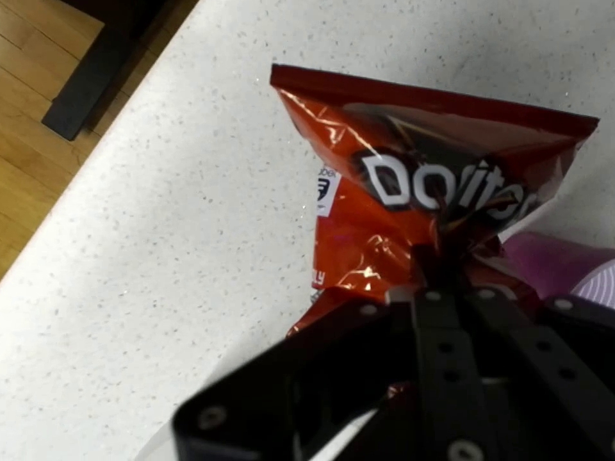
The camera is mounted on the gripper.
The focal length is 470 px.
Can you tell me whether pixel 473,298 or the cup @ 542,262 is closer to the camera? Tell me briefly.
Pixel 473,298 is closer to the camera.
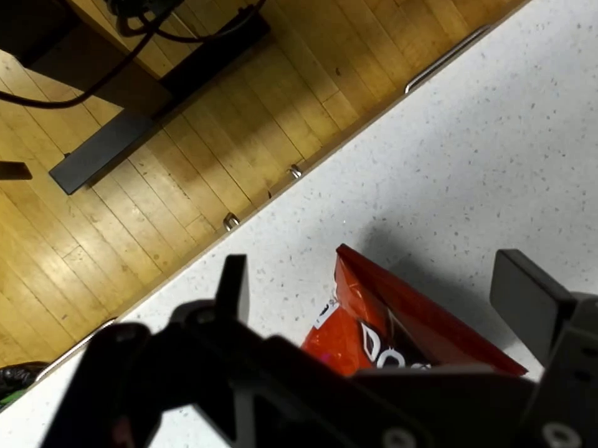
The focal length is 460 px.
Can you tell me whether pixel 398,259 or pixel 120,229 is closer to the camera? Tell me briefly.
Pixel 398,259 is closer to the camera.
